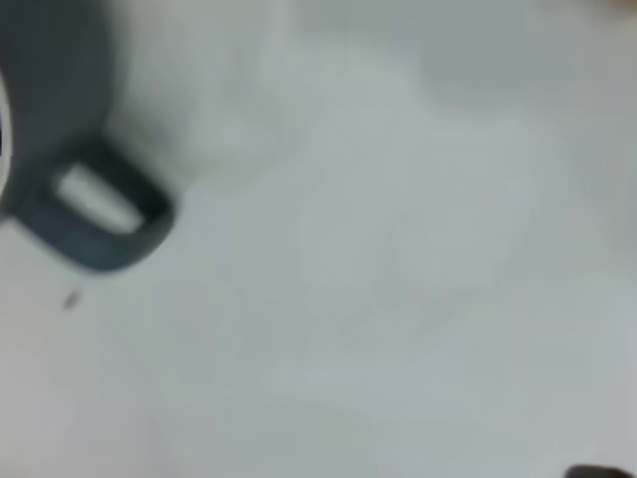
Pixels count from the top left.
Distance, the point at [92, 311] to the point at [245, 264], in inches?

About 2.5 in

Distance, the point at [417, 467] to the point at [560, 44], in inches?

About 6.9 in

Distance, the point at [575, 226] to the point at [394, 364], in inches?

About 3.4 in

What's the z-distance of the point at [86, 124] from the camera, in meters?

About 0.319 m

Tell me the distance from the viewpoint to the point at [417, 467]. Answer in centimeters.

About 39.5 cm

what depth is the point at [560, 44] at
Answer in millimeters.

About 325 mm

